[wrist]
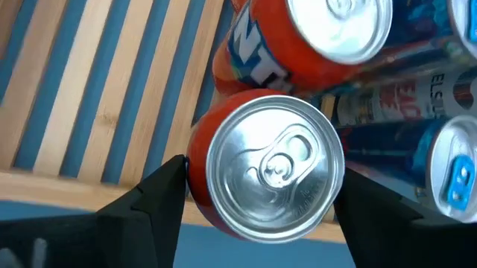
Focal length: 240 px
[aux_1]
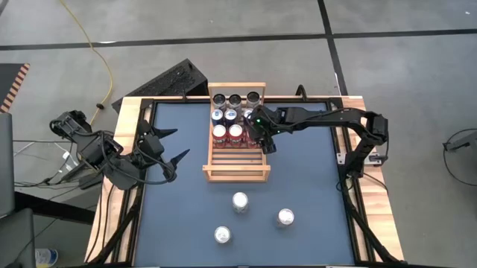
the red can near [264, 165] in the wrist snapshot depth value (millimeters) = 85
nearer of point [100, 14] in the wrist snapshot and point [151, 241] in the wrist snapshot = point [151, 241] in the wrist snapshot
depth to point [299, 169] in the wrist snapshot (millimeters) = 87
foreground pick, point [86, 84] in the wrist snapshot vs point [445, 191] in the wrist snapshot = point [445, 191] in the wrist snapshot
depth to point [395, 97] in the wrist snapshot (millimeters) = 177
